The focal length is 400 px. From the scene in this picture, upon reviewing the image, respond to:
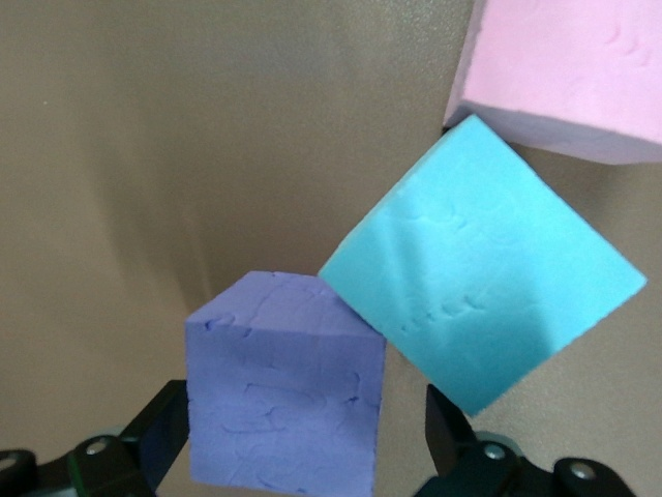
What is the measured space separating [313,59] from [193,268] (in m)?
0.105

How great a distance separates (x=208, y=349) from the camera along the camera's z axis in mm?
123

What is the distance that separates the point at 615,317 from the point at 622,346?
0.042ft

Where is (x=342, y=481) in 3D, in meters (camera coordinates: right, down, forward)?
(0.003, 0.072, 0.125)

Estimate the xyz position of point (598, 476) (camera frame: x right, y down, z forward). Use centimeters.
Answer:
(6.1, 5.2, 9.3)

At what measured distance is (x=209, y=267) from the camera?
183 mm

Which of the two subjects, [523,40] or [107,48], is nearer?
[523,40]

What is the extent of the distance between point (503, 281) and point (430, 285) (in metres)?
0.019

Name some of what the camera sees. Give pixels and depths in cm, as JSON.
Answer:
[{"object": "purple block", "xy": [279, 392], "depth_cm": 12.2}]

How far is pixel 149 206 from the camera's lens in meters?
0.182

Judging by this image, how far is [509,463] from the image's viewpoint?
0.327ft

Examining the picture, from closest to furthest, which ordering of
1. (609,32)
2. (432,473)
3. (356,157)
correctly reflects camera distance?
1. (609,32)
2. (356,157)
3. (432,473)

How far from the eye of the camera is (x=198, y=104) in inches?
6.66

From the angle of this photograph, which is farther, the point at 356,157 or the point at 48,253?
the point at 48,253

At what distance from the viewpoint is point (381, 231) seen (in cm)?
10.8

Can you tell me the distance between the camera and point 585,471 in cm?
9.4

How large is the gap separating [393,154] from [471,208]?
6.5cm

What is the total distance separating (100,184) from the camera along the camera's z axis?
18.4 cm
